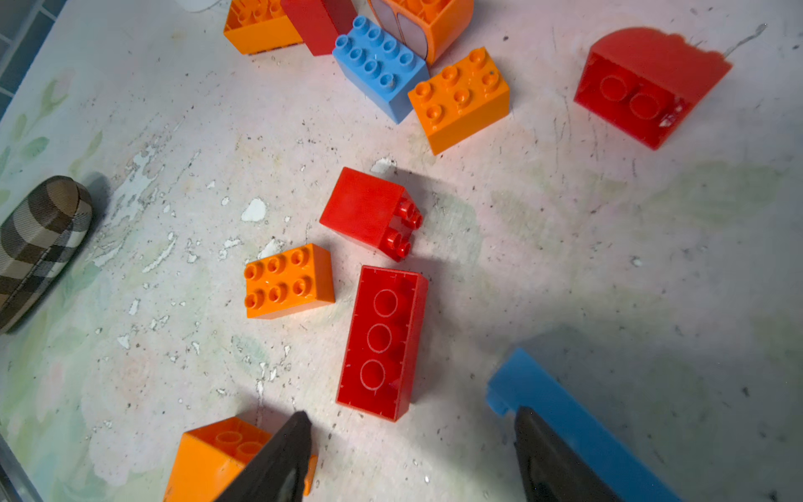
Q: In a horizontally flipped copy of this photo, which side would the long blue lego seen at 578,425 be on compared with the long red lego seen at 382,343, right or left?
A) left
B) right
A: A
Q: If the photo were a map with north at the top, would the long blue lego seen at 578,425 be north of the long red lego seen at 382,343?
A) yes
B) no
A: B
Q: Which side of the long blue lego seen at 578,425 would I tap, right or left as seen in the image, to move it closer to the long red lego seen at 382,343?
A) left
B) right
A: B
